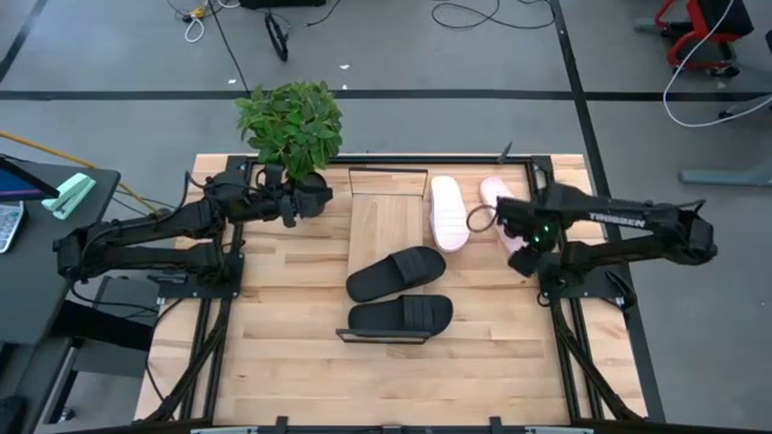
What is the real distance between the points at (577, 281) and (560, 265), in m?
0.064
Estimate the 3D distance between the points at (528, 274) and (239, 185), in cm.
63.8
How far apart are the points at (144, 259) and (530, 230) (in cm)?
83.5
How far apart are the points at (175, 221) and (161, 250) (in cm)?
15.6
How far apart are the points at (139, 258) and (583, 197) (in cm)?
90.1
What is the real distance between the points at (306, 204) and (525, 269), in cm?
50.2
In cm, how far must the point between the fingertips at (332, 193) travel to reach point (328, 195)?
2.5
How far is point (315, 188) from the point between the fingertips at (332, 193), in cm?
4.1
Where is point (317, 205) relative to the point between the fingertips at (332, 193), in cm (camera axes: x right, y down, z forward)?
-2.5, 2.6, -2.8
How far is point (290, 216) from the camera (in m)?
0.707
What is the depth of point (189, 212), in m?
0.744
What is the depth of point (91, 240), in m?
0.682
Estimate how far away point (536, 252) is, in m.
0.897
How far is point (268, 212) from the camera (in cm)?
76.6
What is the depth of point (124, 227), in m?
0.706
